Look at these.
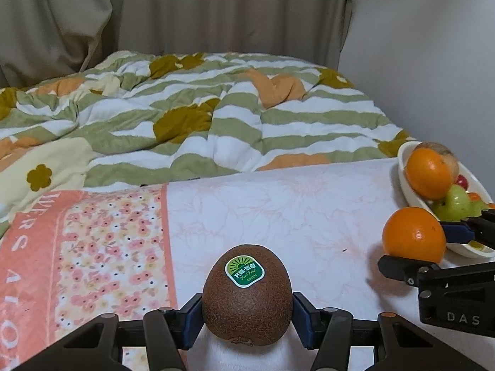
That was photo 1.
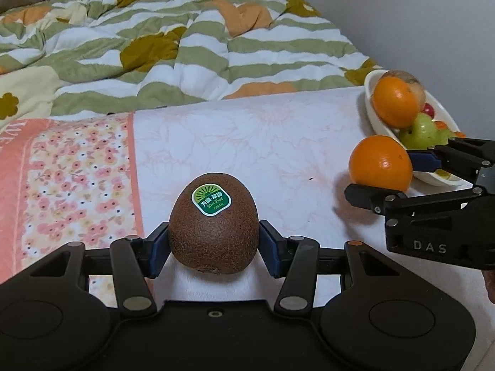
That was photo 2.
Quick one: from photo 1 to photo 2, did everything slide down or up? up
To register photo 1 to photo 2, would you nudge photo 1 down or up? up
